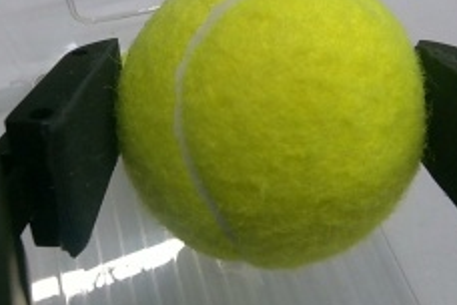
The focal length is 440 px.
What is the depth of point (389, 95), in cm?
8.6
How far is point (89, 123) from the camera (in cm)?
8.8
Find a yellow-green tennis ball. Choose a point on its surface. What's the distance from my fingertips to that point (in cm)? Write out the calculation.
Where the fingertips would meet: at (257, 89), depth ≈ 10.8 cm
Yellow-green tennis ball: at (271, 93), depth ≈ 8.0 cm
Forward = object depth - fingertip depth = 8.0 - 10.8 = -2.8 cm
Right of the fingertips ≈ 0.1 cm
Down from the fingertips ≈ 0.2 cm
Distance = √(forward² + right² + down²) = √((-2.8)² + 0.1² + 0.2²) = 2.8 cm
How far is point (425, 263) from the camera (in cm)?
21.0
